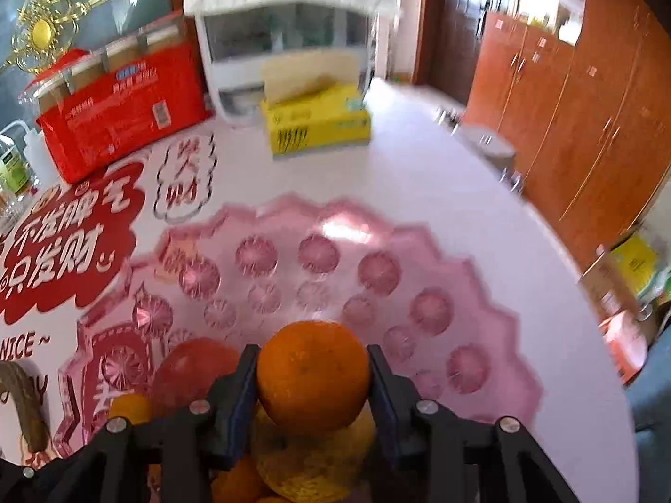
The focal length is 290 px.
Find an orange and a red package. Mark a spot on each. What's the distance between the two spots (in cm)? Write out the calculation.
Orange: pixel (312, 368), depth ≈ 9.3 cm
Red package: pixel (131, 107), depth ≈ 32.7 cm
Gap in the image plane ≈ 40.9 cm
Depth gap = 32.7 - 9.3 = 23.4 cm
Distance = √(gap in the image plane² + depth gap²) = √(40.9² + 23.4²) = 47.1 cm
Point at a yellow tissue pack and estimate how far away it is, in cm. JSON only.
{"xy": [328, 117], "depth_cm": 30.8}
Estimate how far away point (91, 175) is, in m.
0.371
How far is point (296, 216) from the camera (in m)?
0.192
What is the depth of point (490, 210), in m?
0.283
